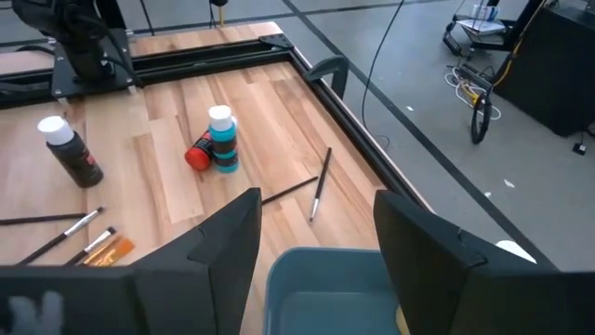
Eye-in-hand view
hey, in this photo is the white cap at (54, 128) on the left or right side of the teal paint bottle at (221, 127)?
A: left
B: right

A

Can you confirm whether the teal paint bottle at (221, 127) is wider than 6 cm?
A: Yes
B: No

B

